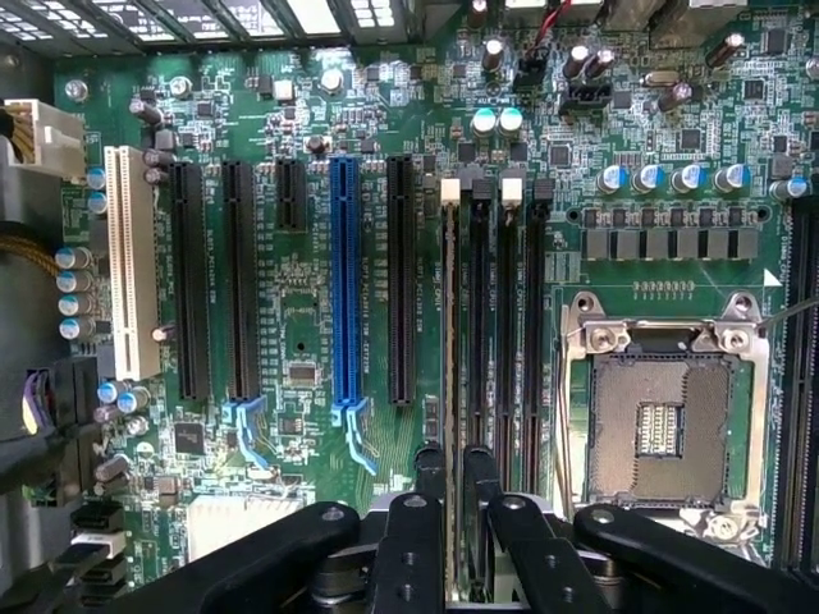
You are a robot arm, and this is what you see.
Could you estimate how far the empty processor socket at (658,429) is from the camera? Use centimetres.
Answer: Approx. 18.7 centimetres
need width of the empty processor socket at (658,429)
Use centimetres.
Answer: Approx. 4.7 centimetres
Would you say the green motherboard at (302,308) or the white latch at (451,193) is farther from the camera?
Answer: The green motherboard
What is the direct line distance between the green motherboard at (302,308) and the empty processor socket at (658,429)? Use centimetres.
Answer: Approx. 14.2 centimetres
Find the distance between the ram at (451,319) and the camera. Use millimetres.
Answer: Approx. 187 millimetres
